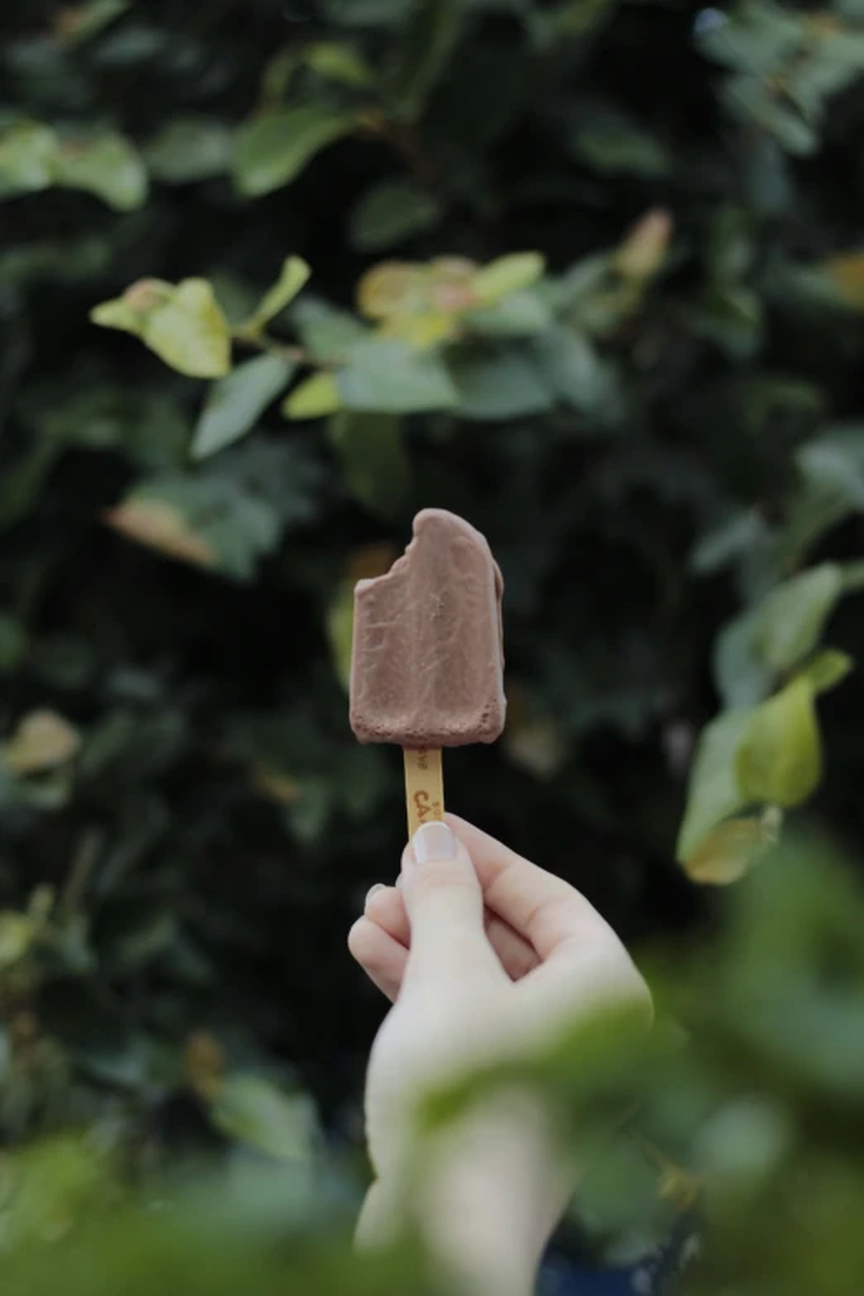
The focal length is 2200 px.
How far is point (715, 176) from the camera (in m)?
1.125
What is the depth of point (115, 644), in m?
1.117
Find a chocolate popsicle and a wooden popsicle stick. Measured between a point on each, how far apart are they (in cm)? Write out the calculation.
Chocolate popsicle: pixel (431, 654), depth: about 79.6 cm
Wooden popsicle stick: pixel (422, 787), depth: about 79.3 cm
Offset in the image plane: about 4.8 cm
Depth offset = 79.6 - 79.3 = 0.3 cm
Distance = sqrt(offset in the image plane^2 + depth offset^2) = sqrt(4.8^2 + 0.3^2) = 4.8 cm
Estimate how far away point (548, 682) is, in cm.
108.0
